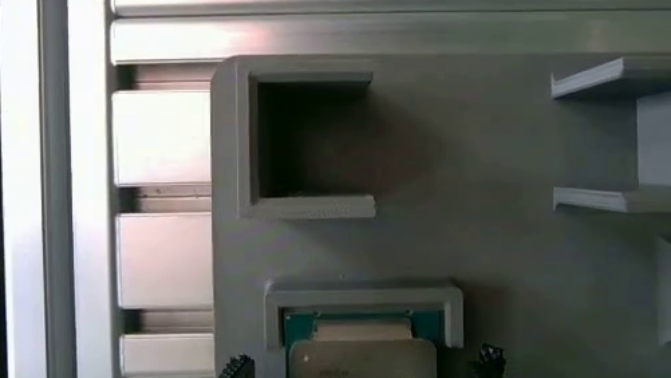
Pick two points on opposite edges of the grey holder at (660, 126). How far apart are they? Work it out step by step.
Physical size ≈ 3.7 cm
Opposite edges: (651, 57), (654, 210)
Size in pixels = √((654 - 651)² + (210 - 57)²) = 153 px
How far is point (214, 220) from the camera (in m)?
0.166
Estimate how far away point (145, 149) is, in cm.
17.2
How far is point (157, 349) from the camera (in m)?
0.173
